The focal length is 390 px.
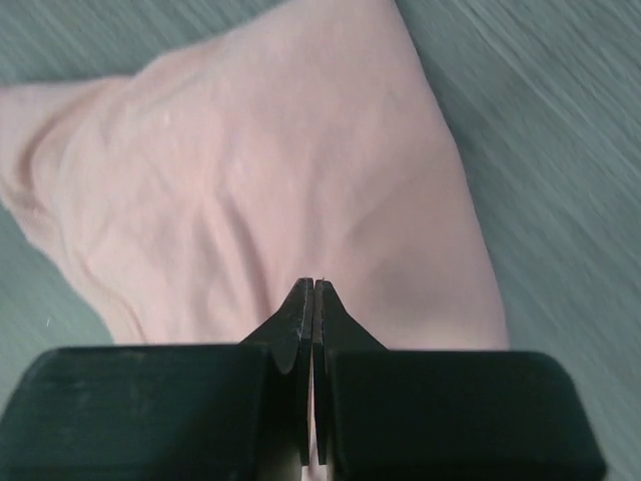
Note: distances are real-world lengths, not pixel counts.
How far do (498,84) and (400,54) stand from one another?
5.1cm

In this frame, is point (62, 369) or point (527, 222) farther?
point (527, 222)

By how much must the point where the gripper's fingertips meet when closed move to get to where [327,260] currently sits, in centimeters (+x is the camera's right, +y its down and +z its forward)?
(0.5, -0.8, 3.8)

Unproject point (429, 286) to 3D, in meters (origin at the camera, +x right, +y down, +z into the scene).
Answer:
(0.050, 0.021, 0.181)

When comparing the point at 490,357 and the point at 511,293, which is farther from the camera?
the point at 511,293

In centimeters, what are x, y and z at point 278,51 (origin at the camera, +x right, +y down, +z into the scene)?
(-1.9, -8.4, 17.3)

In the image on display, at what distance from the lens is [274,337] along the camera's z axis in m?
0.088

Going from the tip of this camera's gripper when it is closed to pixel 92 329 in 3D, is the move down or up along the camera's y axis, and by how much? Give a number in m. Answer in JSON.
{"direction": "down", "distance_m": 0.042}

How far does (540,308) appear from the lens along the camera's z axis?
19.7 cm

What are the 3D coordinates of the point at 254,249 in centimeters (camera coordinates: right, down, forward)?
(-3.3, 0.4, 19.2)

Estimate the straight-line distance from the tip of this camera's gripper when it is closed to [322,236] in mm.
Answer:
40

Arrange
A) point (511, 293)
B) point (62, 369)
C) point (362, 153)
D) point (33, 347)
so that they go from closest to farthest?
point (62, 369) < point (362, 153) < point (511, 293) < point (33, 347)

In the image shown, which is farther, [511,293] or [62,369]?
[511,293]

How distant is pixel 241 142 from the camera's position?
0.180 metres

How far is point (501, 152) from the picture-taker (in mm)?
187

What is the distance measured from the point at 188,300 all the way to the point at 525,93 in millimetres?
192

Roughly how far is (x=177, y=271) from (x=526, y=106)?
0.187 metres

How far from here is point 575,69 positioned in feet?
0.571

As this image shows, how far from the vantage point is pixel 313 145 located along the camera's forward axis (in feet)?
0.579

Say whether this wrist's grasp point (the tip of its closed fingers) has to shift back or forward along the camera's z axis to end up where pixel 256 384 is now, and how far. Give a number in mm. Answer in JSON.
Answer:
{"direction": "back", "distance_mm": 113}

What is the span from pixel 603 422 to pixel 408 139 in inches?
7.05

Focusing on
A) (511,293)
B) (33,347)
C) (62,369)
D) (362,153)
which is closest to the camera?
(62,369)

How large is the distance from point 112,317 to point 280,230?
5.53 inches

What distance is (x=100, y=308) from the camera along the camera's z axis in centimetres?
25.0

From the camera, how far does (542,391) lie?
0.033 m

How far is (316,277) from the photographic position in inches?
7.48

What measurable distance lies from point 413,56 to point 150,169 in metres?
0.134
